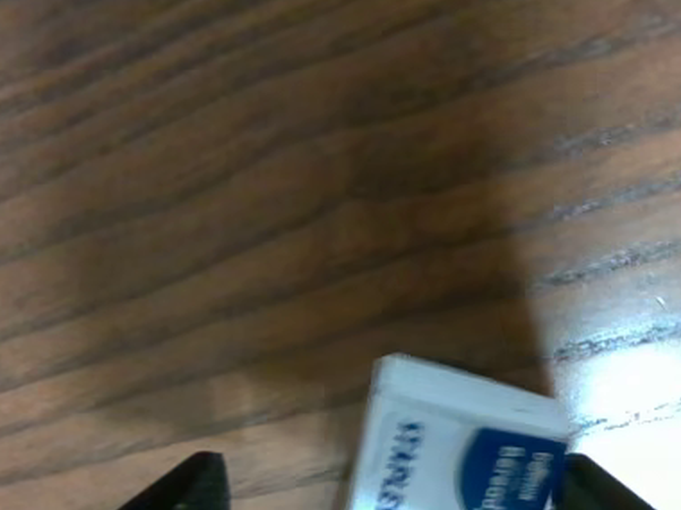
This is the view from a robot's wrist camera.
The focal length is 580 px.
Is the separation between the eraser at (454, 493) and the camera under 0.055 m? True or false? false
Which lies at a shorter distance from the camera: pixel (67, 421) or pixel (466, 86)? pixel (466, 86)
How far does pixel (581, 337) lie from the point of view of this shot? 0.093 m
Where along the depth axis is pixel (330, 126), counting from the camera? 0.091 m
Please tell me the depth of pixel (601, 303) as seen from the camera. 0.091 m
